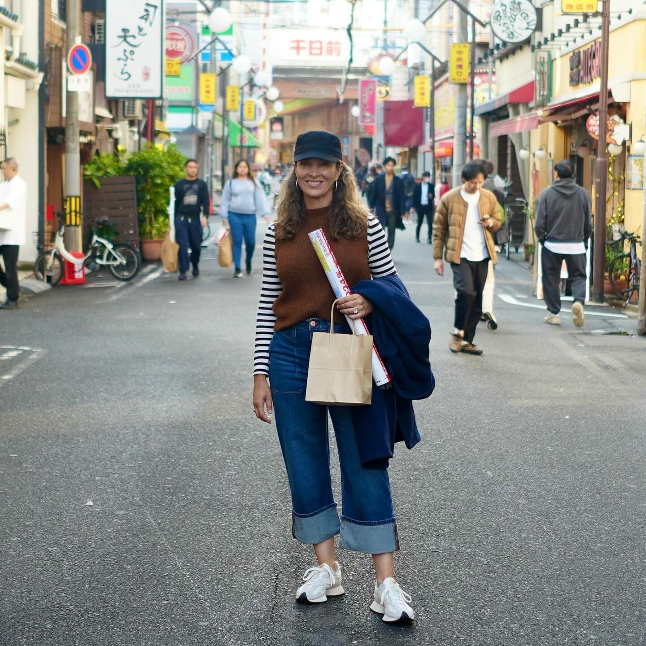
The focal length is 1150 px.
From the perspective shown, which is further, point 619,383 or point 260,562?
point 619,383

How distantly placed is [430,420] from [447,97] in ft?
140

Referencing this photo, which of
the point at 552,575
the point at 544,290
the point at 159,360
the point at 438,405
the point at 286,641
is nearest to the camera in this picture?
the point at 286,641

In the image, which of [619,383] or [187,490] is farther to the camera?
[619,383]

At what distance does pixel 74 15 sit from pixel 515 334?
1001cm

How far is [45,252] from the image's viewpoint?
56.9ft

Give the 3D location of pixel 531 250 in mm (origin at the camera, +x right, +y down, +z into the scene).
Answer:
(4112, -1430, 22609)

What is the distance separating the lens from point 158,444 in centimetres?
701

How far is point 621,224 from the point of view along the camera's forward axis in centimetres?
1700

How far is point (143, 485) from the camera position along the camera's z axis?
6.06m

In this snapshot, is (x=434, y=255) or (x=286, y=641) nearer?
(x=286, y=641)

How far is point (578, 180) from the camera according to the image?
78.2ft

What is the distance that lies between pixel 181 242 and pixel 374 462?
14313 mm

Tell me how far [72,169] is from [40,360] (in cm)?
863

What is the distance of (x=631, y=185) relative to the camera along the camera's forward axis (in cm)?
1750

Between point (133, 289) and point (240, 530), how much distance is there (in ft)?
39.0

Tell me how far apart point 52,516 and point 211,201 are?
41254 mm

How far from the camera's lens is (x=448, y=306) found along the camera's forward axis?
14.7 metres

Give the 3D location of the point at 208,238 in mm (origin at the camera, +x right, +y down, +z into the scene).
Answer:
(-2909, -2146, 29078)

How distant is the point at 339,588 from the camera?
4395 millimetres

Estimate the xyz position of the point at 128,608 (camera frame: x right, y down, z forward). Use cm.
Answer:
(-72, 106, 425)

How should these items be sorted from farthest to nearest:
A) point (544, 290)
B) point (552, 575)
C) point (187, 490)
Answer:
point (544, 290)
point (187, 490)
point (552, 575)

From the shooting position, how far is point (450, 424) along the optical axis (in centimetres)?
764
